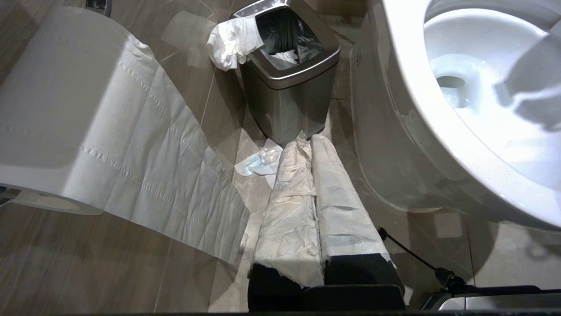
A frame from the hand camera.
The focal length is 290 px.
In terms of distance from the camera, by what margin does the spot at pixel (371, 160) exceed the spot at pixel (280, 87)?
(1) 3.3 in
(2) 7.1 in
2
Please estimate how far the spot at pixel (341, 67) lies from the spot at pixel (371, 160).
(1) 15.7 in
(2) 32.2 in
1
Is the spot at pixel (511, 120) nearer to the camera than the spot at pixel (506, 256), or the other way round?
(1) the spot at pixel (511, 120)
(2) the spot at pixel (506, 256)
1
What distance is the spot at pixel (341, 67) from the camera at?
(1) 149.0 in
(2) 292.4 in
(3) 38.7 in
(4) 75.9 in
3
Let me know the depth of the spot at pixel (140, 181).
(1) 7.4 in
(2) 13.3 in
1
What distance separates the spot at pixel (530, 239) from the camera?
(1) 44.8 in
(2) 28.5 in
2
